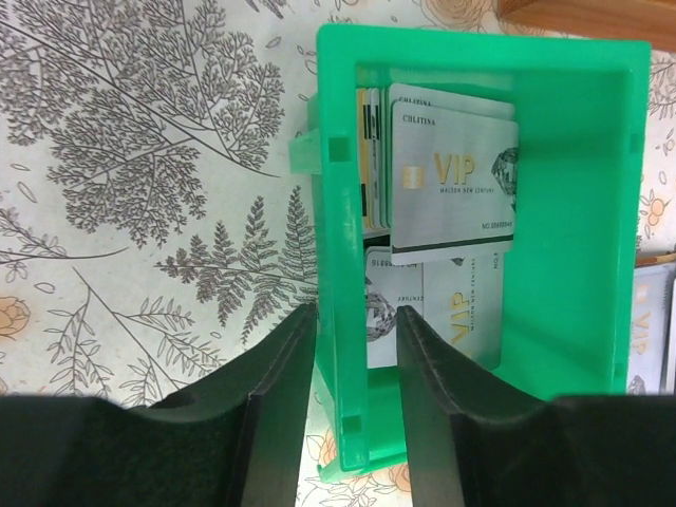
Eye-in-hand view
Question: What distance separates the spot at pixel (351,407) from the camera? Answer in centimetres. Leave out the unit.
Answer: 14.8

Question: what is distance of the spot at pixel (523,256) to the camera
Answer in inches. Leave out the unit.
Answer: 8.7

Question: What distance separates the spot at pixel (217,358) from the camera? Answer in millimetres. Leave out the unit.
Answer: 214

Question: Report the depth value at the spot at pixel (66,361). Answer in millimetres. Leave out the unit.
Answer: 198

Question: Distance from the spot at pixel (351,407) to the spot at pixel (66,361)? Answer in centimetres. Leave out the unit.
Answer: 13.0

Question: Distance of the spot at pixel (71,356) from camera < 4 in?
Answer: Nope.

